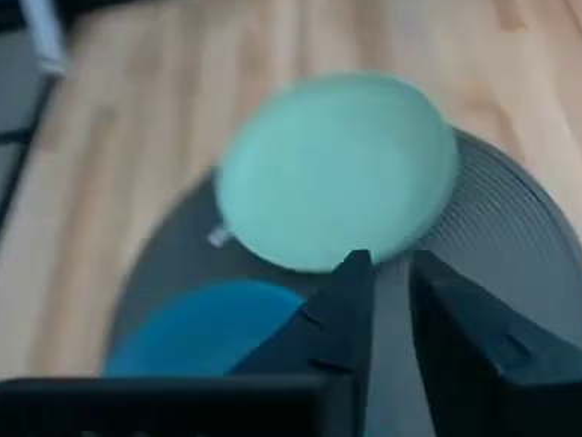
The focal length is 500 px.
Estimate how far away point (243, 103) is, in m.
0.518
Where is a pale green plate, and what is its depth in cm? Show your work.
Position in the image: (336, 175)
Edges: (218, 194), (455, 149)
Span in the image = √((455 - 218)² + (194 - 149)²) = 241 px
Actual span ≈ 21.0 cm
Depth = focal length · actual span / span in the image = 500 · 21.0 / 241 = 43.6 cm
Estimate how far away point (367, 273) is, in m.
0.094
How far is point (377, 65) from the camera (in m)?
0.512
